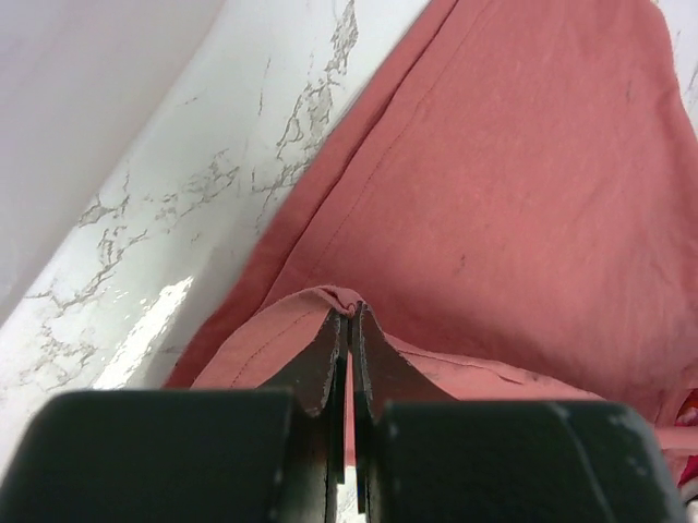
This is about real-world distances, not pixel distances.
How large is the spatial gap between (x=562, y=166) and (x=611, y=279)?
14.6 centimetres

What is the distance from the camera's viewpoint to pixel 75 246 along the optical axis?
14.7 cm

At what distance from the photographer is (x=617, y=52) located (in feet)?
0.93

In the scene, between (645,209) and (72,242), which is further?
(645,209)

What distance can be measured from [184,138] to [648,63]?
32.7cm

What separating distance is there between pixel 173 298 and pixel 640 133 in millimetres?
352

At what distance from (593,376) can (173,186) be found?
41.9 centimetres

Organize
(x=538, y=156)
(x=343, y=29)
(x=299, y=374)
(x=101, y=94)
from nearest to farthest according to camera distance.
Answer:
(x=299, y=374) < (x=101, y=94) < (x=343, y=29) < (x=538, y=156)

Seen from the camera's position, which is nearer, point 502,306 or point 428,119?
point 428,119

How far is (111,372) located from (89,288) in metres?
0.04

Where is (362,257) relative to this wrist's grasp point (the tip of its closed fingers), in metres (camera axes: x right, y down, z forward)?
(0.005, -0.021, 0.067)

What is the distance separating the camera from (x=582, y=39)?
259 mm

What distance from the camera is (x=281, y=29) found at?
163 millimetres

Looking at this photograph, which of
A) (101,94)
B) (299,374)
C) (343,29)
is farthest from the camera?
(343,29)

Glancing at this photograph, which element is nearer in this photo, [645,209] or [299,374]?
[299,374]

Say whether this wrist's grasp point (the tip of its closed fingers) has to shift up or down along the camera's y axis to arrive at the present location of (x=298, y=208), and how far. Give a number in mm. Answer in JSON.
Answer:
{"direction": "up", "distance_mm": 43}

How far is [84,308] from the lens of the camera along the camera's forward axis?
155mm

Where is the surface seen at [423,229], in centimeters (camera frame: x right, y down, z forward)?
(3.7, -1.9, 23.4)

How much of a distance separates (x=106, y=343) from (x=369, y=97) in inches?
5.89

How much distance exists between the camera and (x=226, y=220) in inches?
6.84

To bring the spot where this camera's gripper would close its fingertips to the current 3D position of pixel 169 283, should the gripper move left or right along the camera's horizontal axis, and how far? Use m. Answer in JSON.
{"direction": "left", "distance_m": 0.072}

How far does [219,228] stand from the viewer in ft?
0.57

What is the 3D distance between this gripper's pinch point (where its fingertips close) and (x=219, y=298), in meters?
0.07

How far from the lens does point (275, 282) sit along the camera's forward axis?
0.19 metres

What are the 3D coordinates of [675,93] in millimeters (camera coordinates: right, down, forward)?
(253, -135, 334)

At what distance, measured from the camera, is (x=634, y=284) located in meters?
0.40

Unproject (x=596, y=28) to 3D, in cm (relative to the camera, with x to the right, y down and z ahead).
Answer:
(15.0, -14.6, 26.3)
